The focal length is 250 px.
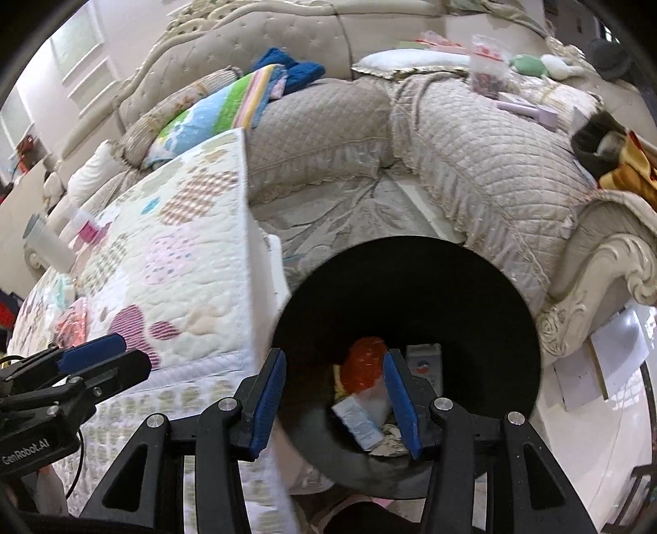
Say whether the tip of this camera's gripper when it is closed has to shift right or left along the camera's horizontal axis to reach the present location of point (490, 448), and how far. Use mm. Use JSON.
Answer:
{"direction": "right", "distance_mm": 51}

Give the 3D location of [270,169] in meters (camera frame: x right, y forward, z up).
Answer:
(-0.244, 0.931, 0.499)

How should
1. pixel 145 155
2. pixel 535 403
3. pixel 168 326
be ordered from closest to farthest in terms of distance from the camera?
pixel 535 403 → pixel 168 326 → pixel 145 155

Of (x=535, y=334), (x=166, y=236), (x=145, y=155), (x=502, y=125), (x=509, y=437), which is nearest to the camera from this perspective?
(x=509, y=437)

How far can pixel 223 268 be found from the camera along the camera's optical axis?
210 millimetres

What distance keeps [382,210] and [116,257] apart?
85.8 cm

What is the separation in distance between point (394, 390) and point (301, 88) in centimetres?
125.5

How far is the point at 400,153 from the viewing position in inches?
36.15

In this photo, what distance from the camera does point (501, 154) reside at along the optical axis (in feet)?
1.408

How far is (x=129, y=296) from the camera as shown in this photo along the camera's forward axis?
0.221m

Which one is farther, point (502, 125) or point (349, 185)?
point (349, 185)

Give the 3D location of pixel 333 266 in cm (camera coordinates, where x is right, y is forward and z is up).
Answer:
(0.2, 21.3, 2.2)

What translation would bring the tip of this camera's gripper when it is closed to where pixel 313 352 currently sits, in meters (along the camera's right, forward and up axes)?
(-0.017, 0.113, -0.022)

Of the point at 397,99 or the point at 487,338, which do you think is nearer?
the point at 487,338

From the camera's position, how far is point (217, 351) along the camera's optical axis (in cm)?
16.7

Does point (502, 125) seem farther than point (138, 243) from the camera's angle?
Yes

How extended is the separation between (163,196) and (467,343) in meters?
0.483

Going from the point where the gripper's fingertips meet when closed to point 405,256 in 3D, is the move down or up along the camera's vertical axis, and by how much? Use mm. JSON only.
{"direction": "up", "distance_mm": 69}

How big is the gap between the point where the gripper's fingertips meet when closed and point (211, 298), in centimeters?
12.2

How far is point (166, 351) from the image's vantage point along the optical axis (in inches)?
6.79

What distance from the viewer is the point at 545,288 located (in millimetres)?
392

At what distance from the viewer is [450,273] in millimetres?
213

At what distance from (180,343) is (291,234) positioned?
0.791 metres

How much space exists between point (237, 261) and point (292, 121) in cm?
86.0

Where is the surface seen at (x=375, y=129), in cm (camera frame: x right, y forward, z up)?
(18.3, 86.9, 66.3)

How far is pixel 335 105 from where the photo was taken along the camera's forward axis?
0.786 m

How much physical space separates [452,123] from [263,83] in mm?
749
